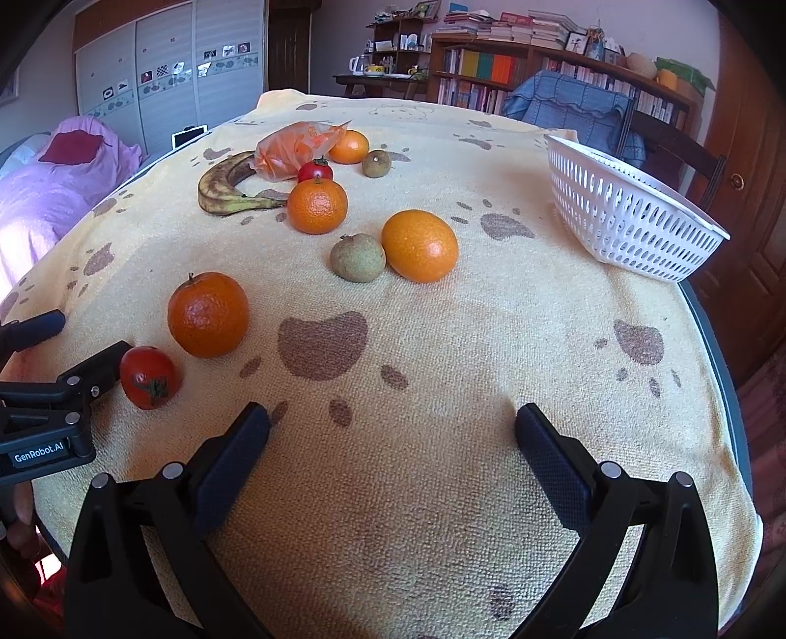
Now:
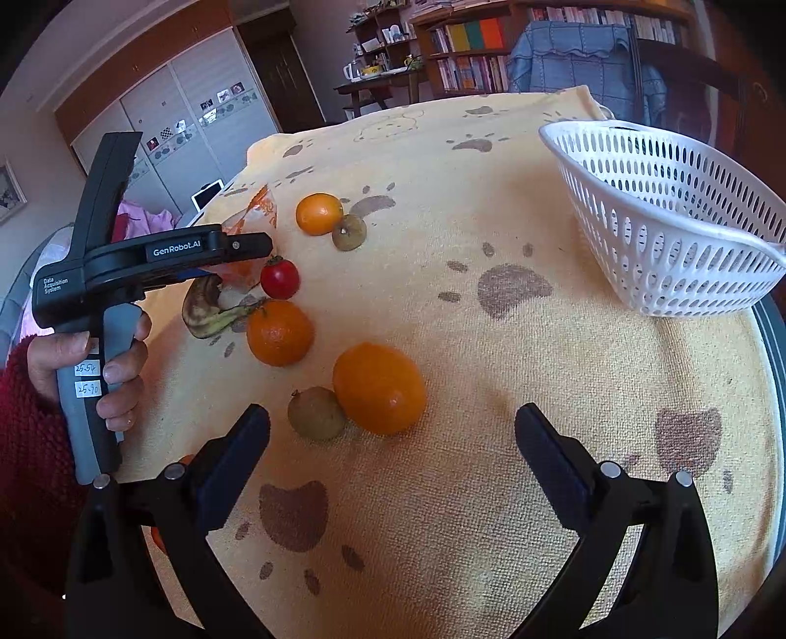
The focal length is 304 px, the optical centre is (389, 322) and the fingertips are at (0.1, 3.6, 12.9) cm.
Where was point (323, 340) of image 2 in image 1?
[353, 225]
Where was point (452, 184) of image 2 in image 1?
[458, 160]
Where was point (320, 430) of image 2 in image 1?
[364, 266]
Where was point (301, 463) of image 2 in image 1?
[337, 298]
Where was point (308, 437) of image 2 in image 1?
[346, 279]
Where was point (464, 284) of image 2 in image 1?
[470, 216]
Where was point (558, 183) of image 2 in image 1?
[543, 180]
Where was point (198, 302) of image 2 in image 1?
[221, 180]
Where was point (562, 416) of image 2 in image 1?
[549, 302]
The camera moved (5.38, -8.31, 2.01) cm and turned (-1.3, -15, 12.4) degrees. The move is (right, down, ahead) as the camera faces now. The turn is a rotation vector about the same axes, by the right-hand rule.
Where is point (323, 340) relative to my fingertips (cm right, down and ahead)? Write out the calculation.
In image 1: (353, 225)
Lens distortion: small
Corrected for the turn = (353, 225) rotated by (1.3, 15, -12.4) degrees = (412, 219)
Parallax in y = 219 - 340 = -121 px
Pixels from centre = 219 - 322 = -103 px
Depth = (focal length · move down - pixels from centre · move ahead) / parallax = (304 · (-8.31) - (-103) · 2.01) / (-121) = (-2526.24 - (-207.03)) / (-121) = -2319.21 / (-121) = 19.2 cm
Right of the camera = (x - centre x) · depth / focal length = (323 - 389) · 19.2 / 304 = -4.2 cm
Down from the camera = (y - centre y) · depth / focal length = (340 - 322) · 19.2 / 304 = 1.1 cm
From the fingertips = (right, down, depth) - fingertips = (-4.2, 1.1, 19.2) - (0.1, 3.6, 12.9) = (-4.3, -2.5, 6.3) cm
Between the fingers? no
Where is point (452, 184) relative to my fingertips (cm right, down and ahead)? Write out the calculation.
In image 1: (458, 160)
Lens distortion: too large to triangulate
Depth by eye ≈ 25.2 cm
Right of the camera ≈ 5.7 cm
Down from the camera ≈ -12.5 cm
From the fingertips = (right, down, depth) - fingertips = (5.7, -12.5, 25.2) - (0.1, 3.6, 12.9) = (5.6, -16.1, 12.3) cm
Between the fingers? no
